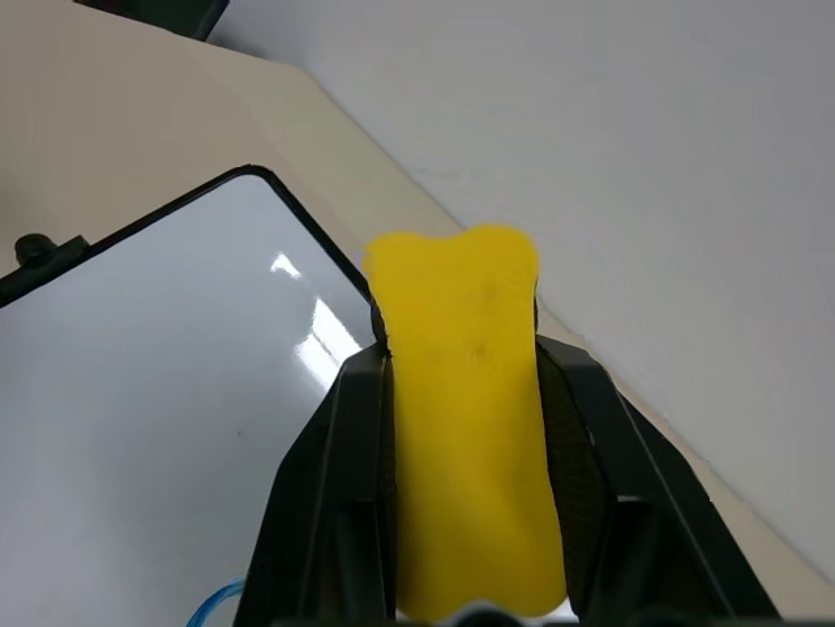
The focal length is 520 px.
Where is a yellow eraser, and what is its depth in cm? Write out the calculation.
Position in the image: (467, 418)
Edge pixels: (449, 237), (480, 599)
Size in the image = √((480 − 449)² + (599 − 237)²) = 363 px
Physical size ≈ 6.4 cm
Depth = focal length × physical size ÷ size in the image = 520 × 6.4 ÷ 363 = 9.2 cm
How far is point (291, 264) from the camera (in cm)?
16.7
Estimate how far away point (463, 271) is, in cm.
10.0
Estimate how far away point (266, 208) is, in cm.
17.4
